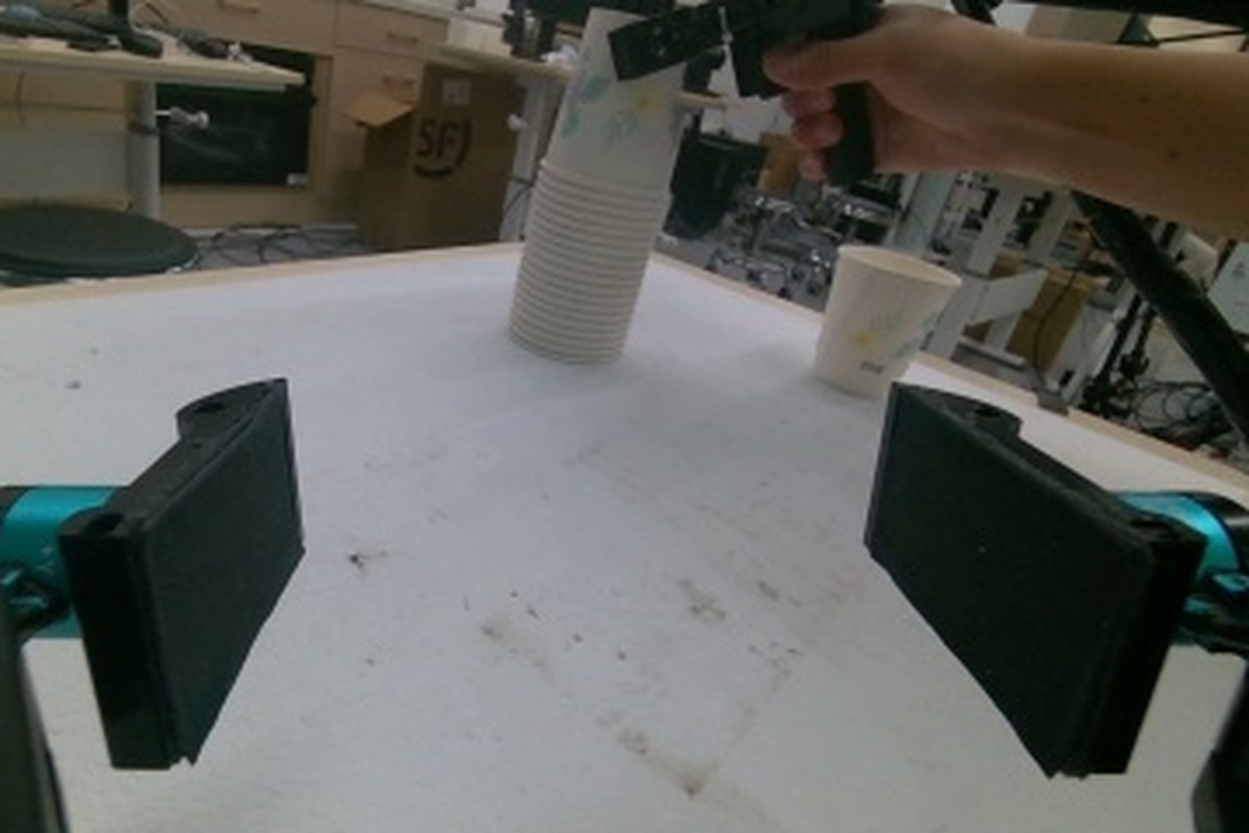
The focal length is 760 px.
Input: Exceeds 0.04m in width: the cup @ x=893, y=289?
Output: Yes
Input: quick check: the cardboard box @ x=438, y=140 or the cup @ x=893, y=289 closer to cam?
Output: I'd say the cup.
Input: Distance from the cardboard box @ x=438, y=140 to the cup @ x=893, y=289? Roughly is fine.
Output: Looks like 2.4m.
